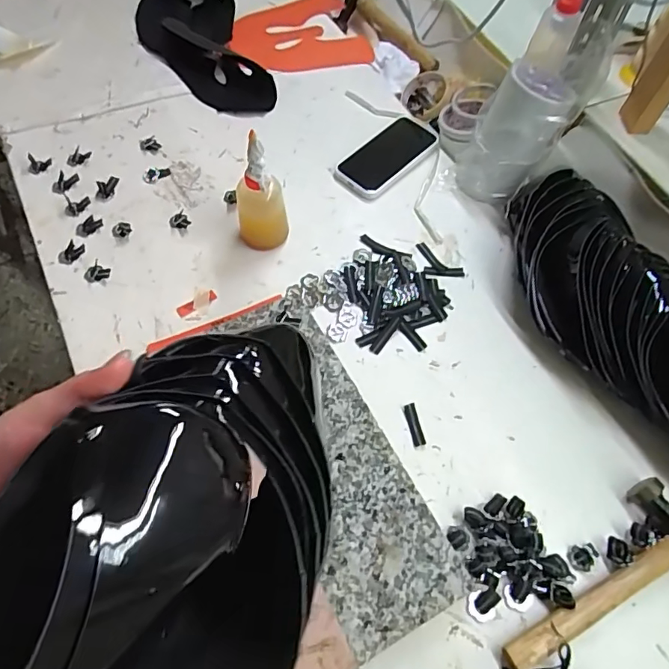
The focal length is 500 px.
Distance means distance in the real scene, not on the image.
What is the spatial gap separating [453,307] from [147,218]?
1.444ft

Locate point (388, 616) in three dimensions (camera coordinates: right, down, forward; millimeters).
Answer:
(49, 260, 462)

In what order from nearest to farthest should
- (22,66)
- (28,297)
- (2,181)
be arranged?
(22,66), (28,297), (2,181)

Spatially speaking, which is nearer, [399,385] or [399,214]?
[399,385]

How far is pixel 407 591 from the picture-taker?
47.3 centimetres

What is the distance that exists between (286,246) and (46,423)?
0.46 meters

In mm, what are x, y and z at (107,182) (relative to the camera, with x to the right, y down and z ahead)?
(-328, -219, 723)

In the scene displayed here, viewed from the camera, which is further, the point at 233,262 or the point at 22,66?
the point at 22,66

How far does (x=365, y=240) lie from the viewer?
2.303ft

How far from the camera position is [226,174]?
0.76 m

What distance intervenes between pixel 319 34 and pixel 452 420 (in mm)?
758

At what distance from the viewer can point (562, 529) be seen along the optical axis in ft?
1.72

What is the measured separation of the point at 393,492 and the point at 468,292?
0.29 metres

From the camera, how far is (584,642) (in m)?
0.48

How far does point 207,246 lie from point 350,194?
22.5 cm

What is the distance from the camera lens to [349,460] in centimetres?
53.1

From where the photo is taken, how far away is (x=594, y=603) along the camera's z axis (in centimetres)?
47.8

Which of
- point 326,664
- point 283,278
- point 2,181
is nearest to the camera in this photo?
point 326,664

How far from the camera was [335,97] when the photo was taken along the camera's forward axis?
2.799 feet

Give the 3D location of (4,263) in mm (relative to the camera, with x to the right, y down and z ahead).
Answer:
(-998, -216, 1513)

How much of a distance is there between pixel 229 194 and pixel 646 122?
1.910 ft

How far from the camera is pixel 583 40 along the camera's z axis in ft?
2.01
